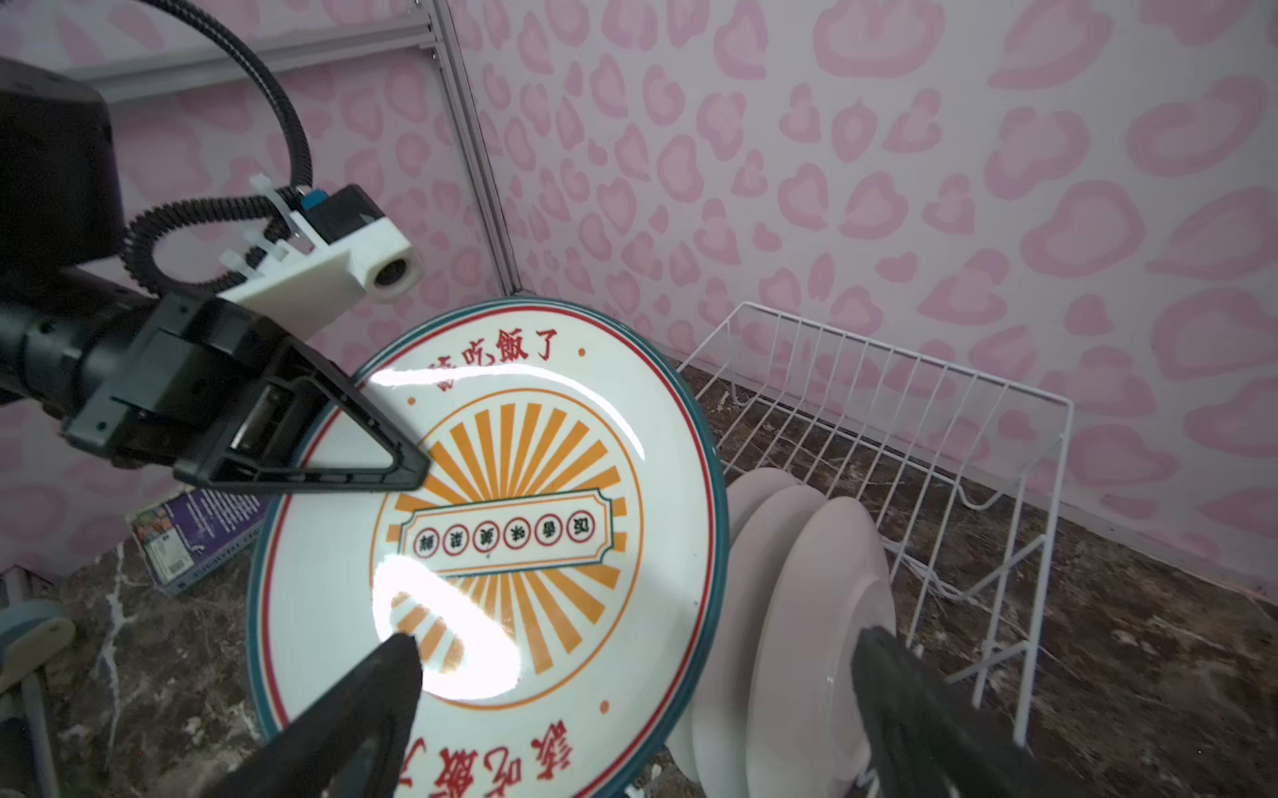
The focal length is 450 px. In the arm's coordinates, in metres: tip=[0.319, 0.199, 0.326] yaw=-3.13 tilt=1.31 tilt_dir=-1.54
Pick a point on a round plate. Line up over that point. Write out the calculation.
Round plate: pixel (548, 563)
Where the gripper would land: (650, 751)
Error right in the image ≈ -0.039 m
Error up in the image ≈ 0.059 m
Image right, in the arm's axes = (cos(yaw), sin(yaw)) = (cos(-3.13), sin(-3.13)) = (-1.000, -0.012)
Image up, in the arm's axes = (-sin(yaw), cos(yaw)) = (0.012, -1.000)
Move = error right × image right + error up × image up = -0.039 × (-1.000, -0.012) + 0.059 × (0.012, -1.000) = (0.040, -0.059) m
New position = tip + move = (0.319, 0.199) + (0.040, -0.059) = (0.359, 0.140) m
Distance to move = √(0.040² + (-0.059)²) = 0.071 m
Lined up before the move (within 0.02 m)? 0.071 ≥ 0.02, so no
